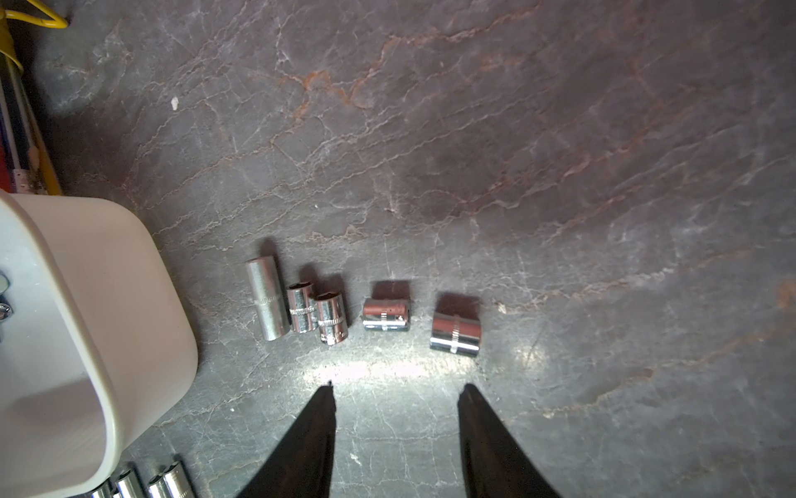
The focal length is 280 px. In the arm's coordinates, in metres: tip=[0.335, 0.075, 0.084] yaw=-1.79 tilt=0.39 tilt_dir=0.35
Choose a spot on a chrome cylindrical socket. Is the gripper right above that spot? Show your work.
Chrome cylindrical socket: at (261, 267)
Spot straight below the gripper: (422, 318)
Error right in the picture ≈ -0.095 m
Error up in the picture ≈ 0.028 m
Picture right, in the arm's axes = (cos(yaw), sin(yaw)) = (cos(-1.79), sin(-1.79)) = (-0.217, -0.976)
Picture up, in the arm's axes = (-sin(yaw), cos(yaw)) = (0.976, -0.217)
Move = error right · picture right + error up · picture up = -0.095 · (-0.217, -0.976) + 0.028 · (0.976, -0.217) = (0.048, 0.087) m
Goal = tip + move = (0.335, 0.075) + (0.048, 0.087) = (0.383, 0.162) m
Length of the move = √(0.048² + 0.087²) = 0.099 m
Lined up (within 0.02 m)? 0.099 ≥ 0.02, so no
